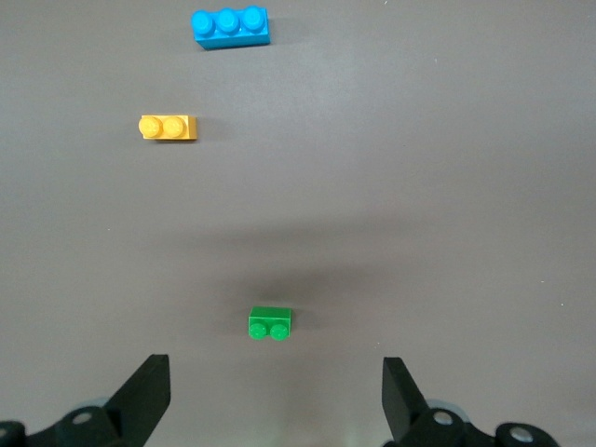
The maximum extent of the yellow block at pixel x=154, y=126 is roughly 0.072 m.
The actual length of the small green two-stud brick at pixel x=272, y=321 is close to 0.062 m.
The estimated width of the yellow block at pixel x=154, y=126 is 0.030 m.
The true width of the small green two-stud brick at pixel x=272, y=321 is 0.042 m.
